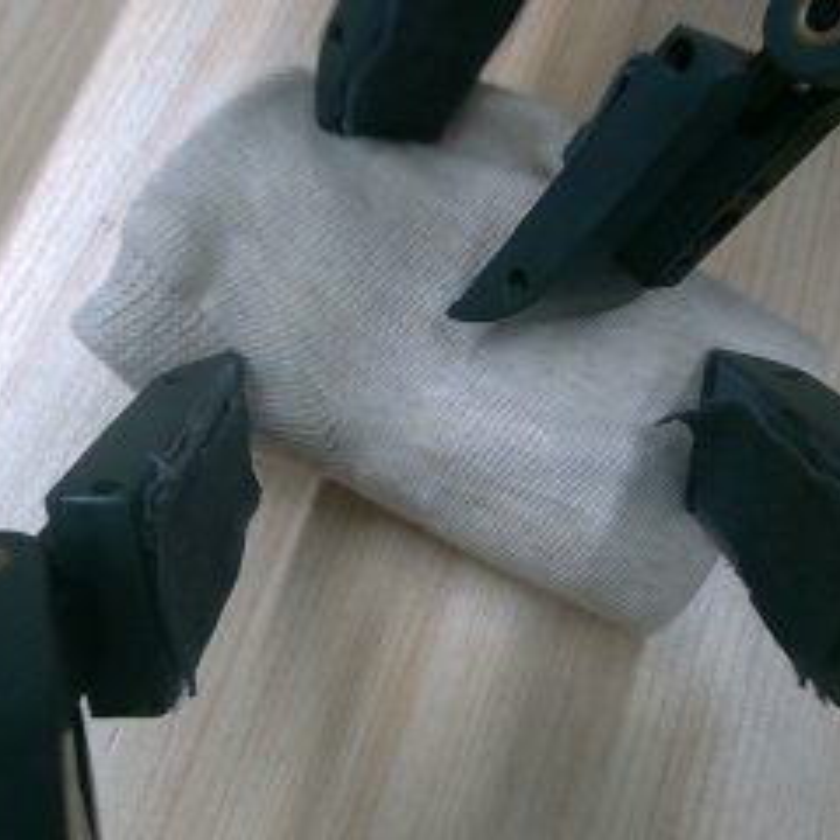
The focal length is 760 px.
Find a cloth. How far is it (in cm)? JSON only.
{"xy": [309, 236], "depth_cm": 9.5}
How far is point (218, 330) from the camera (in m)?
0.088
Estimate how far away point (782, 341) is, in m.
0.095
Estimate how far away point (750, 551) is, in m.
0.075
